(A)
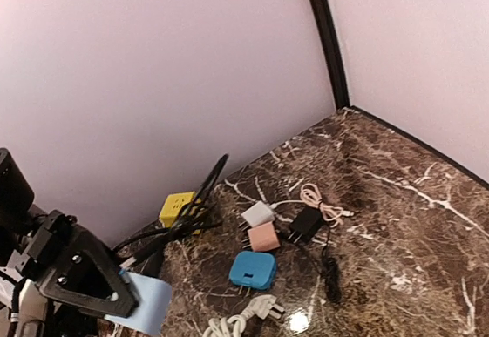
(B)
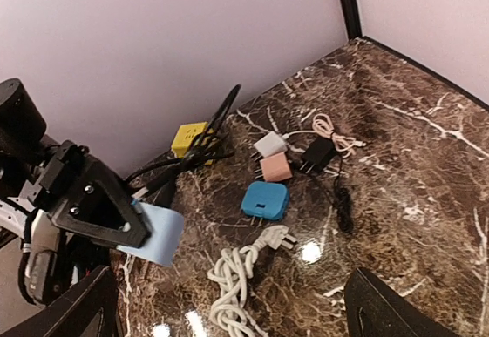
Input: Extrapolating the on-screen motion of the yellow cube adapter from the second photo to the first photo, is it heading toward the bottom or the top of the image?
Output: the bottom
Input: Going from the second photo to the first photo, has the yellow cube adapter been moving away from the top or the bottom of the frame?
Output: the top
